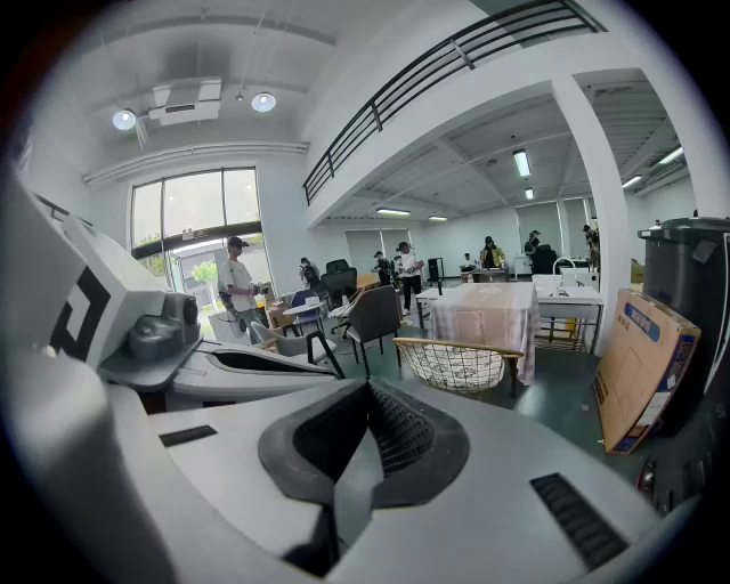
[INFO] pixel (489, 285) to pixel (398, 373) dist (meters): 1.1
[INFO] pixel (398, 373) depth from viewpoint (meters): 1.5
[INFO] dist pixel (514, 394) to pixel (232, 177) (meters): 6.3
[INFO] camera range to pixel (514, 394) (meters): 0.8
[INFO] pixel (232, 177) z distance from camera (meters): 3.3
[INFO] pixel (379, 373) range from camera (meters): 1.5
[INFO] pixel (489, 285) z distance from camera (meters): 1.2
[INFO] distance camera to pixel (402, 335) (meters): 2.3
